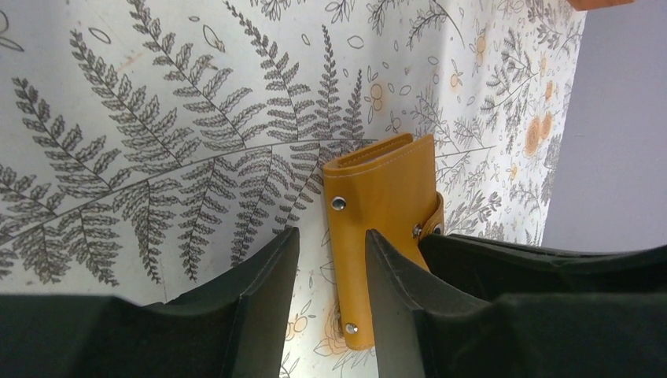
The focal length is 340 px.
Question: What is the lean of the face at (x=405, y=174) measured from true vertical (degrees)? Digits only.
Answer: 88

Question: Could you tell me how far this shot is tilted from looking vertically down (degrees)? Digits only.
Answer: 45

